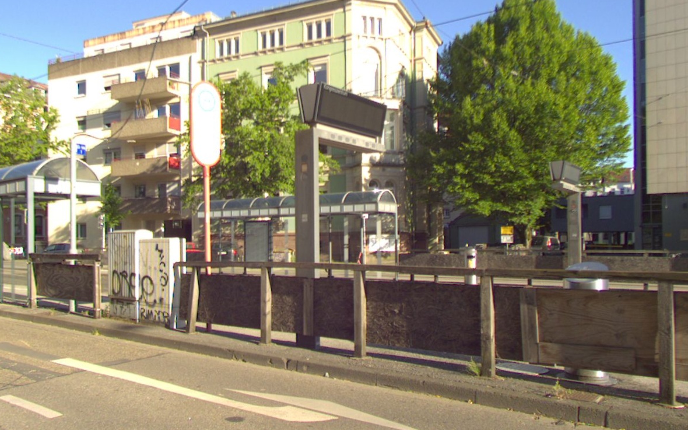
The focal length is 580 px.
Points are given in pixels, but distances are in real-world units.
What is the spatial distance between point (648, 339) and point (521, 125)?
85.6 ft

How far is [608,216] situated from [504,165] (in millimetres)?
44159

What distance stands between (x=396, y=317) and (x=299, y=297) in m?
1.32

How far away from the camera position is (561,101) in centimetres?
2995

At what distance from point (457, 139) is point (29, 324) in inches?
1025

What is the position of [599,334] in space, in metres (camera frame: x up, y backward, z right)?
(-0.99, -5.23, 2.14)

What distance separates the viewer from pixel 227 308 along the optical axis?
7.75m

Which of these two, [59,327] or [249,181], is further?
[249,181]

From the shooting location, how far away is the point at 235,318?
762cm

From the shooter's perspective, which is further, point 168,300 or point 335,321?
point 168,300

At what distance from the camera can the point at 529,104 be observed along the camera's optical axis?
2943 cm

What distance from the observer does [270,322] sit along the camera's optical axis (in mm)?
7208

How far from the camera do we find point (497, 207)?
31.7 metres

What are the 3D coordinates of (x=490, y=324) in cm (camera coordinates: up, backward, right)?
(-100, -565, 135)

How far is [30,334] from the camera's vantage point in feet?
28.0

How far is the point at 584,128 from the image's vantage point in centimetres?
3169

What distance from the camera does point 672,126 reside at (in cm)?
3596

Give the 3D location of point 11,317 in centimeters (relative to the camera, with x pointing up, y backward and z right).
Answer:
(-183, -1000, -611)

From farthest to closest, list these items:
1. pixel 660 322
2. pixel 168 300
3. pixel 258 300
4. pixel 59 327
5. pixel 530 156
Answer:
pixel 530 156 → pixel 59 327 → pixel 168 300 → pixel 258 300 → pixel 660 322

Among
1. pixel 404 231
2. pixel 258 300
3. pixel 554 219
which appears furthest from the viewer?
pixel 554 219

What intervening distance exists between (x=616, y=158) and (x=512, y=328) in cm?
3228

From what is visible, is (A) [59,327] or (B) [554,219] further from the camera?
(B) [554,219]

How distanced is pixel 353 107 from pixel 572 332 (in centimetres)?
385
